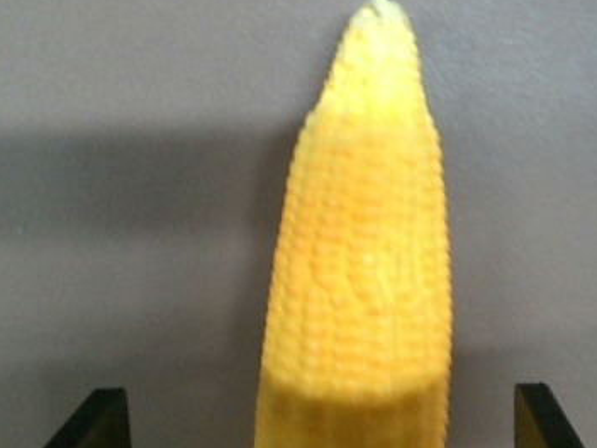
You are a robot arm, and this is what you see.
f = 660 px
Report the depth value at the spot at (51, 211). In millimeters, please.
Approximately 185 mm.
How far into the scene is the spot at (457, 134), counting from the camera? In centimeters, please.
The depth is 17.5 cm.
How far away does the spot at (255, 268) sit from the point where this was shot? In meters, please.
Close to 0.184 m.
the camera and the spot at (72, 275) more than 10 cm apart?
yes
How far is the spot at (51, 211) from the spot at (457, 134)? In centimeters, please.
Best guess: 11.2 cm.
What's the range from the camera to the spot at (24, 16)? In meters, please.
I'd estimate 0.177 m.
